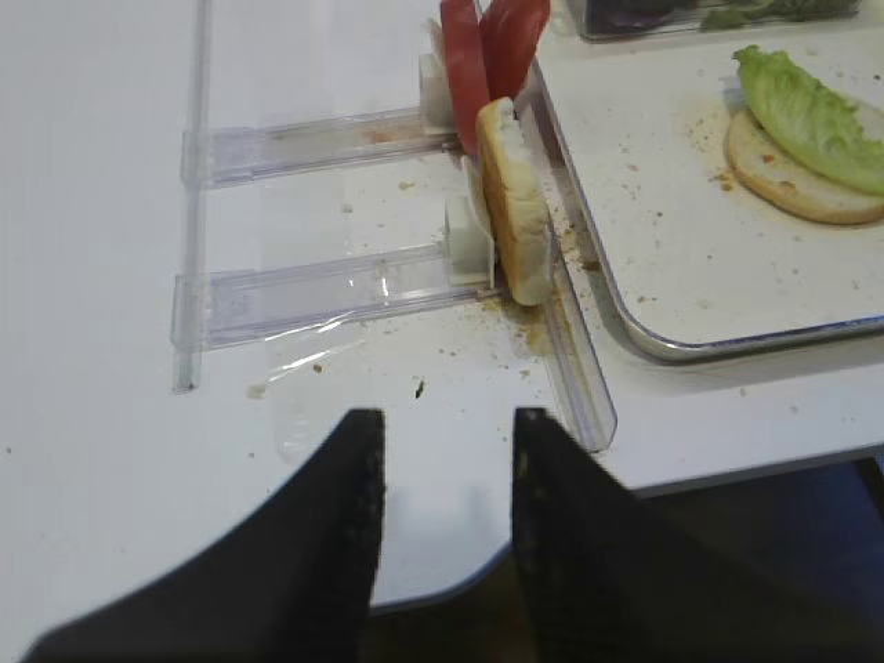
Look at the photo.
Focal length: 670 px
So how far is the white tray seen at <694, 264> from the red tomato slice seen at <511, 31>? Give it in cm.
About 14.1 cm, straight-line.
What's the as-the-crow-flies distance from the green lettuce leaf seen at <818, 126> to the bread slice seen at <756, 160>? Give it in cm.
It comes to 3.1 cm.
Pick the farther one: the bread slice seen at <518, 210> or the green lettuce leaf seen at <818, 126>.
It's the green lettuce leaf.
